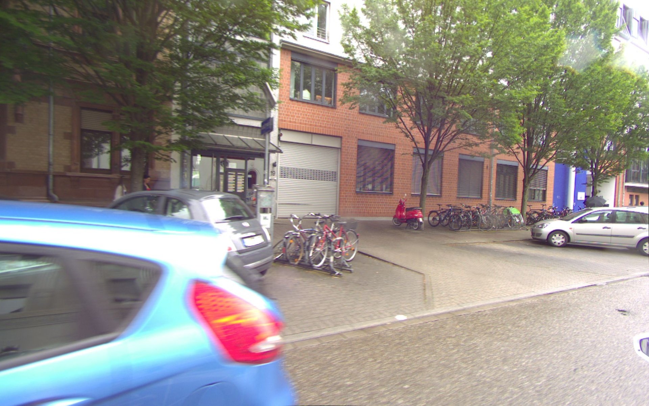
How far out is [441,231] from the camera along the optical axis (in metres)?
12.9

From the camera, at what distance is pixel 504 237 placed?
41.9 feet

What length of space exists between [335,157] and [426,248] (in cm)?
755

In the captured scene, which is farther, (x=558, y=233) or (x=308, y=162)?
(x=308, y=162)

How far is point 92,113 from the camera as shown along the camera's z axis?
11.2 meters

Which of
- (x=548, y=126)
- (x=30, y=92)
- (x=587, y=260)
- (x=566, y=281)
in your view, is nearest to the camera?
(x=30, y=92)

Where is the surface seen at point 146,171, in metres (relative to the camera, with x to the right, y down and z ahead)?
(-6.41, -1.17, 11.80)

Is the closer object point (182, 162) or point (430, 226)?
point (182, 162)

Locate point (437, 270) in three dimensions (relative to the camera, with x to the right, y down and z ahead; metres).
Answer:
(2.32, 1.30, 6.97)

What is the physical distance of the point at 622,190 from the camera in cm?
3123

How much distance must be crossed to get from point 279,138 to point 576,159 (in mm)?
17671

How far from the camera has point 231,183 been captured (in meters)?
13.6

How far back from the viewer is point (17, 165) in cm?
1004

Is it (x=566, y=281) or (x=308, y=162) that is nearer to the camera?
(x=566, y=281)

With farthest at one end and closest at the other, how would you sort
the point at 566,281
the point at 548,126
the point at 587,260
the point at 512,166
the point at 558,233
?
the point at 512,166 → the point at 548,126 → the point at 558,233 → the point at 587,260 → the point at 566,281

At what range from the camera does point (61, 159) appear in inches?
420

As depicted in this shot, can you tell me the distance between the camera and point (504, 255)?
364 inches

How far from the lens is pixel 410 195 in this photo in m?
18.2

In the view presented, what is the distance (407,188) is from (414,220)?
16.5 feet

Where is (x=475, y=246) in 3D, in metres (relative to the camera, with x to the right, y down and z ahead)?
(4.87, 1.27, 10.90)

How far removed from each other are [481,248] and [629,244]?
5488 millimetres

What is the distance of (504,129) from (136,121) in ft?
39.7

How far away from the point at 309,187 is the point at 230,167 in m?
3.63
